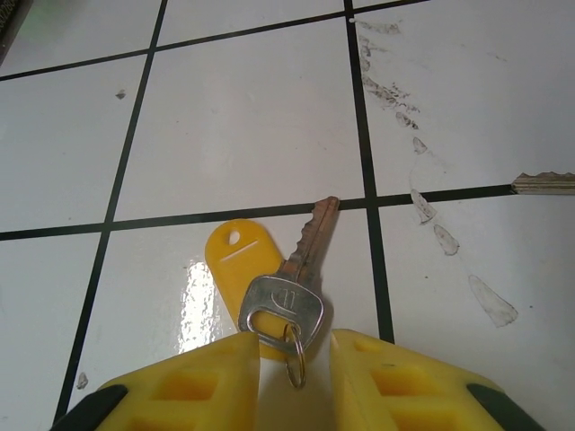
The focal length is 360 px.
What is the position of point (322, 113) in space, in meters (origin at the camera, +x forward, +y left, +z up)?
(0.139, -0.014, 0.041)

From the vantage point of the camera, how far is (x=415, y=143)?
0.408 feet

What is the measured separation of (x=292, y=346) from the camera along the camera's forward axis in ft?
0.332

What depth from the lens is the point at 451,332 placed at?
0.096 meters

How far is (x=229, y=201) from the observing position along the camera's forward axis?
129 millimetres

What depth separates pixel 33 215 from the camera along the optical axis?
147 millimetres

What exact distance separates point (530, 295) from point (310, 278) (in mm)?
61

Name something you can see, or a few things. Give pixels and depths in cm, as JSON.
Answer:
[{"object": "key", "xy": [287, 297], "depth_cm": 10.7}]

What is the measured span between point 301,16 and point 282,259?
0.121m

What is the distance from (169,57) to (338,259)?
134 mm

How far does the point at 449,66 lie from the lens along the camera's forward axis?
0.136 meters

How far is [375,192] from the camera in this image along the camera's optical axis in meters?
0.119

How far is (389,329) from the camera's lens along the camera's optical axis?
0.100 meters

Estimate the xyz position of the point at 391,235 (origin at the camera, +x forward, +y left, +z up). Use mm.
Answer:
(112, -33, -5)

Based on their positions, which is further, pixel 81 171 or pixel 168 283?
pixel 81 171

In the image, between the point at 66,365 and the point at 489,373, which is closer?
the point at 489,373

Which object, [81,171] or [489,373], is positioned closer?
[489,373]

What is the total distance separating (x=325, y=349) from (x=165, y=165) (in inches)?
3.71
